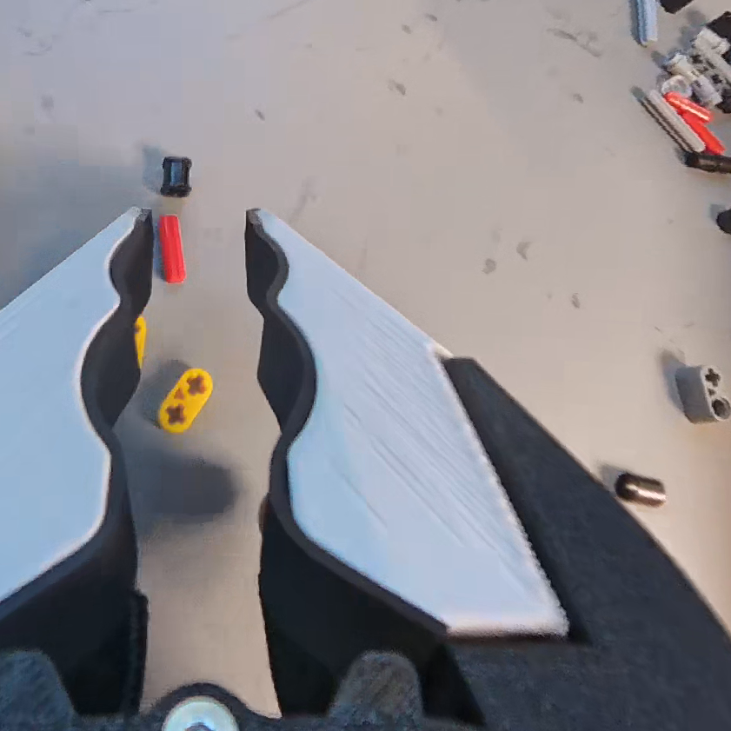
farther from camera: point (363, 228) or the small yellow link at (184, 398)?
The more distant is point (363, 228).
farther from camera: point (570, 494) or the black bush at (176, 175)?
The more distant is the black bush at (176, 175).
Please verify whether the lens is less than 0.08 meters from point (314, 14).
Nope.
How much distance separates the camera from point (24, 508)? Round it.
7 centimeters from the camera.
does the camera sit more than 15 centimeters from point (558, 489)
Nope.
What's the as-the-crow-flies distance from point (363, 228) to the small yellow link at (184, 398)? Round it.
Around 7 centimeters.
